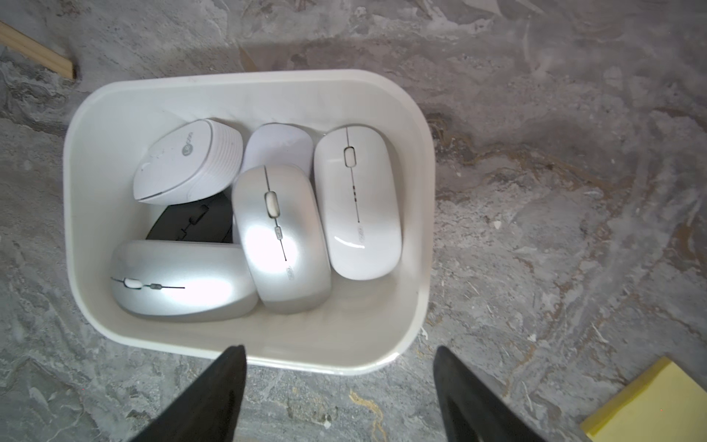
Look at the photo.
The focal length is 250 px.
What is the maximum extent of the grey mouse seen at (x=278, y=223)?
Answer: ~10.3 cm
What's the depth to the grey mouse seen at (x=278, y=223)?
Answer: ~16.8 cm
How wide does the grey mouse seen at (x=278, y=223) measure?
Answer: ~5.5 cm
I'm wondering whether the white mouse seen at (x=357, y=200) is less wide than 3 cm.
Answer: no
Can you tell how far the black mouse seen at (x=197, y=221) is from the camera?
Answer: ~20.3 cm
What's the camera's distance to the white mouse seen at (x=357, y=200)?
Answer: ~17.6 cm
